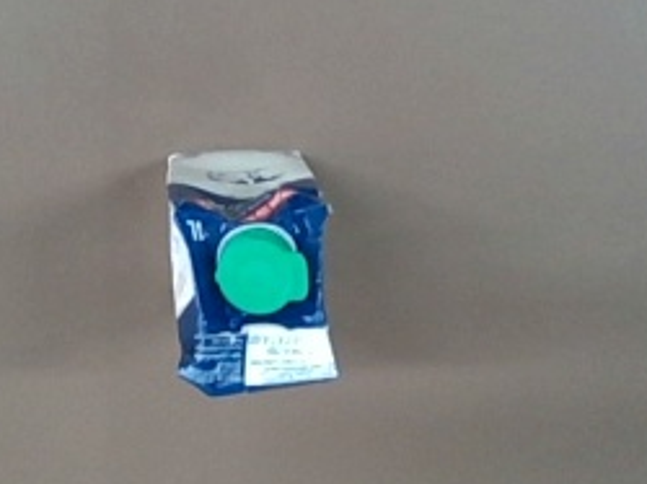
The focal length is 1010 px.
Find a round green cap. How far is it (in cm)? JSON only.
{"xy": [262, 278], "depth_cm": 38.2}
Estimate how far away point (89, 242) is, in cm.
57.6
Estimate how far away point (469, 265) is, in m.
0.586
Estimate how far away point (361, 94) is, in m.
0.564
